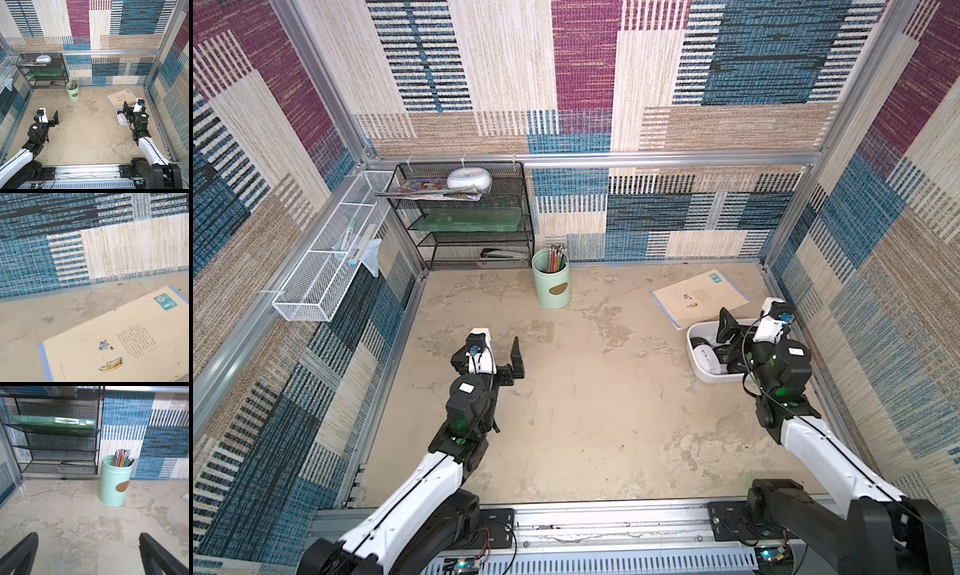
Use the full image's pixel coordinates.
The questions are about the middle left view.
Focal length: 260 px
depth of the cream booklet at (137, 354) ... 39.7 centimeters
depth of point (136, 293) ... 51.4 centimeters
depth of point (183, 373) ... 36.2 centimeters
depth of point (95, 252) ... 54.9 centimeters
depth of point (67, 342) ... 44.2 centimeters
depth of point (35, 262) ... 56.6 centimeters
